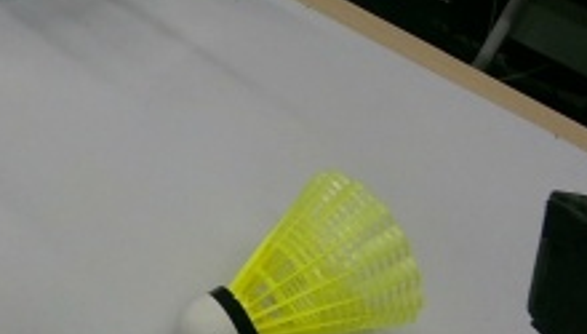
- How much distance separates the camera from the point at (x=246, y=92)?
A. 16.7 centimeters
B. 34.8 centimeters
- B. 34.8 centimeters
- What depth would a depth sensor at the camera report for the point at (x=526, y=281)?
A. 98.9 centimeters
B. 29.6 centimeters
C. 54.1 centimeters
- B. 29.6 centimeters
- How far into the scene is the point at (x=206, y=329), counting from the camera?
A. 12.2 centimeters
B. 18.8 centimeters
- B. 18.8 centimeters
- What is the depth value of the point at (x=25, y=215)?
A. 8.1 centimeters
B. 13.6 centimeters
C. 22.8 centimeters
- C. 22.8 centimeters
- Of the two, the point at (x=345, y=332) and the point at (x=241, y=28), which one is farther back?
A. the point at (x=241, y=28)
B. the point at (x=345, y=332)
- A. the point at (x=241, y=28)
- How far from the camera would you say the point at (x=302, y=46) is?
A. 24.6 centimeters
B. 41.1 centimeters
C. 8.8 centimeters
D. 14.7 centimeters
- B. 41.1 centimeters
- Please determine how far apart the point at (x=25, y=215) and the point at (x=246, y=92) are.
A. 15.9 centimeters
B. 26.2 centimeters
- A. 15.9 centimeters
